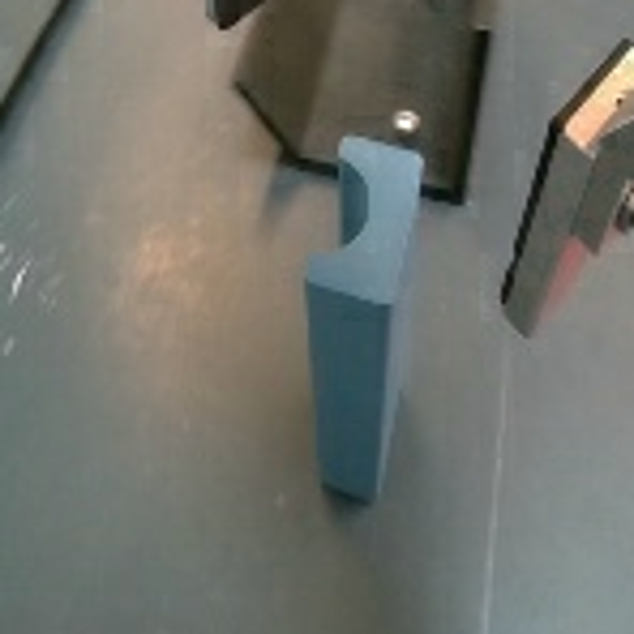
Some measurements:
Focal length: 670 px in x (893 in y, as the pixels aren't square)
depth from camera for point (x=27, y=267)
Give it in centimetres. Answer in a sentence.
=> Its depth is about 29.5 centimeters.
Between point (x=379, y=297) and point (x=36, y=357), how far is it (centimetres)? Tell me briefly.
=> 17.3 centimeters or so.
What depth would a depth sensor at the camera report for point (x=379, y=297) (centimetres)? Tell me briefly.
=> Roughly 16.3 centimeters from the viewpoint.
